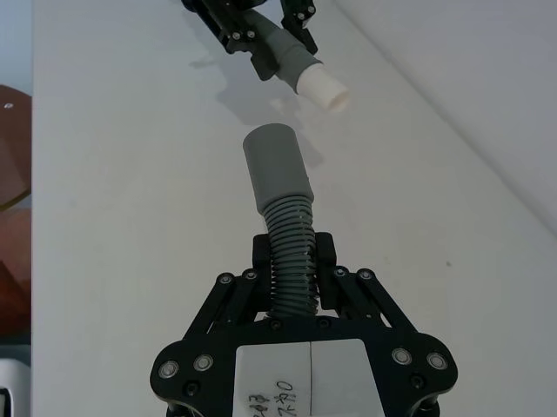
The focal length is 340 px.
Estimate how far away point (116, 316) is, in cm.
22.5
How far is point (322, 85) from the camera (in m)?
0.21
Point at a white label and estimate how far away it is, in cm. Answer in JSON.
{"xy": [306, 380], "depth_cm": 10.0}
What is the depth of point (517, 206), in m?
0.34
